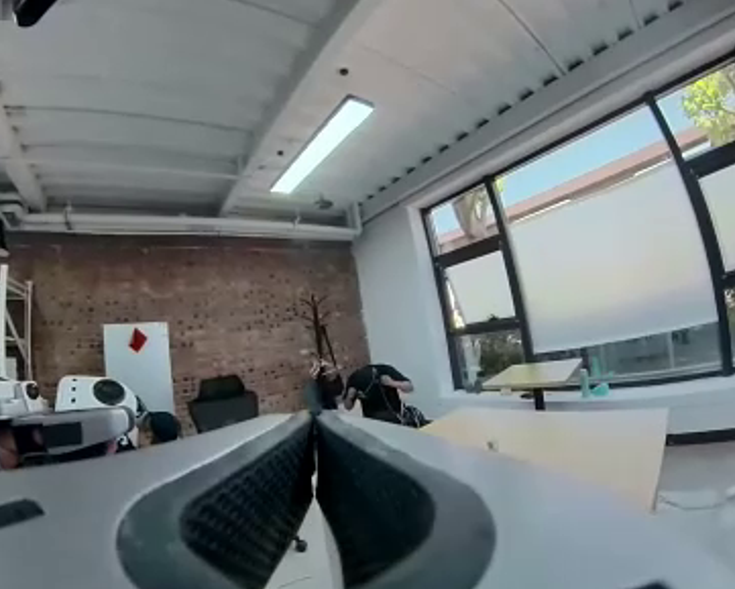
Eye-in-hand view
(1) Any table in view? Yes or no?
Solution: Yes.
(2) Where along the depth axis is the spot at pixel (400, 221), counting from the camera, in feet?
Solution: Around 12.2 ft.
